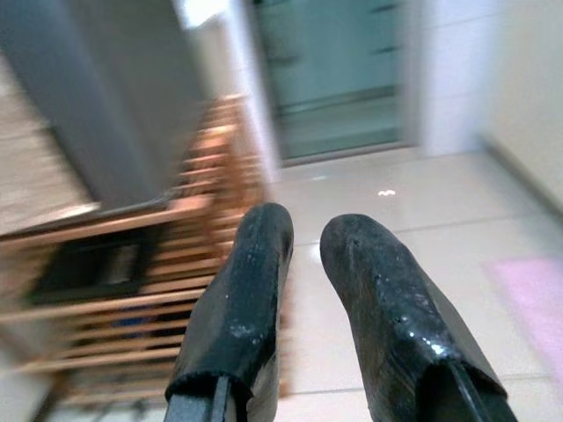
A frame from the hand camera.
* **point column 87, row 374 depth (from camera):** 0.930 m.
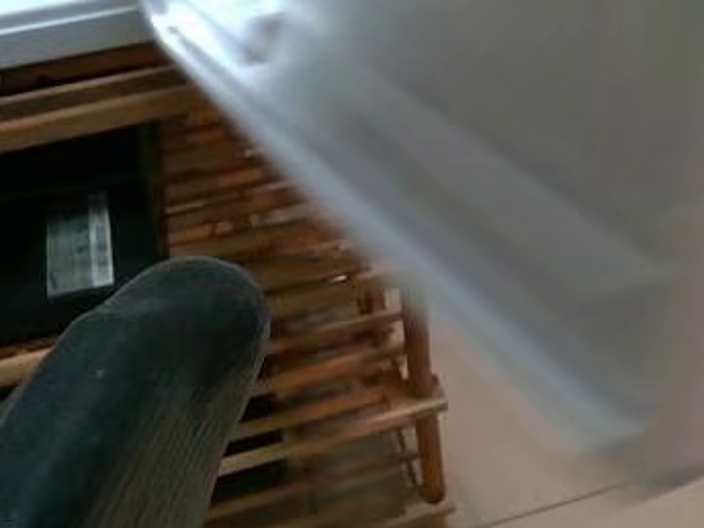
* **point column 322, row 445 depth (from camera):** 0.801 m.
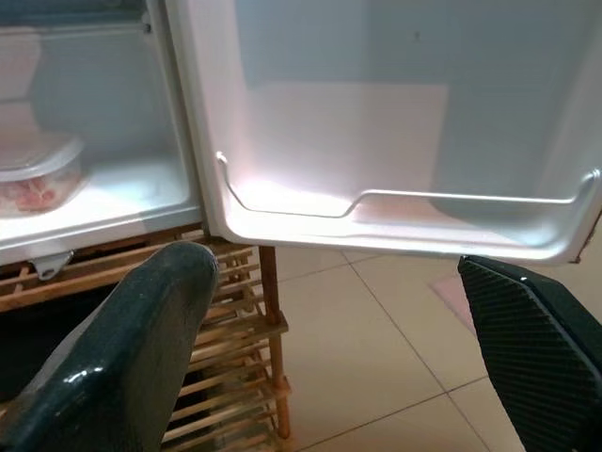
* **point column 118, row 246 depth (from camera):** 0.442 m.
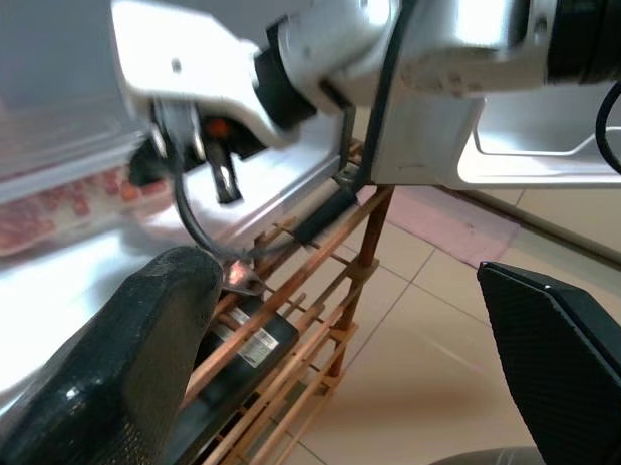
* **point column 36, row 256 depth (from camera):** 0.274 m.
